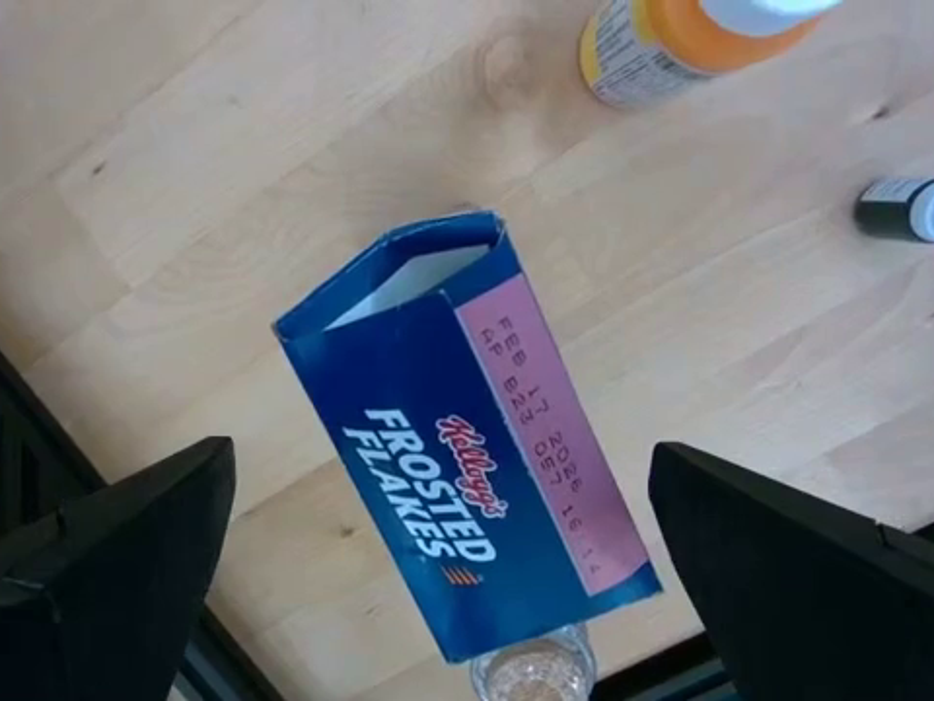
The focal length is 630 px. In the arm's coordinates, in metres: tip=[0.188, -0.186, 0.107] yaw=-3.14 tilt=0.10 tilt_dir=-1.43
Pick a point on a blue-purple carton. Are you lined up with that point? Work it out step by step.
Blue-purple carton: at (464, 468)
Spot straight below the gripper: (439, 466)
Offset right in the image ≈ 0.003 m
Offset up in the image ≈ 0.003 m
Image right, in the arm's axes = (cos(yaw), sin(yaw)) = (cos(-3.14), sin(-3.14)) = (-1.000, -0.002)
Image up, in the arm's axes = (-sin(yaw), cos(yaw)) = (0.002, -1.000)
Move = offset right × image right + offset up × image up = 0.003 × (-1.000, -0.002) + 0.003 × (0.002, -1.000) = (-0.003, -0.003) m
Goal = tip + move = (0.188, -0.186) + (-0.003, -0.003) = (0.185, -0.189) m
Distance to move = √((-0.003)² + (-0.003)²) = 0.004 m
Lined up (within 0.02 m)? 0.004 < 0.02, so yes
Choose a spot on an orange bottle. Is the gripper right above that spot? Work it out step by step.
Orange bottle: at (668, 39)
Spot straight below the gripper: (439, 466)
Offset right in the image ≈ 0.049 m
Offset up in the image ≈ 0.077 m
Image right, in the arm's axes = (cos(yaw), sin(yaw)) = (cos(-3.14), sin(-3.14)) = (-1.000, -0.002)
Image up, in the arm's axes = (-sin(yaw), cos(yaw)) = (0.002, -1.000)
Move = offset right × image right + offset up × image up = 0.049 × (-1.000, -0.002) + 0.077 × (0.002, -1.000) = (-0.049, -0.077) m
Goal = tip + move = (0.188, -0.186) + (-0.049, -0.077) = (0.139, -0.263) m
Distance to move = √((-0.049)² + (-0.077)²) = 0.091 m
Lined up (within 0.02 m)? 0.091 ≥ 0.02, so no
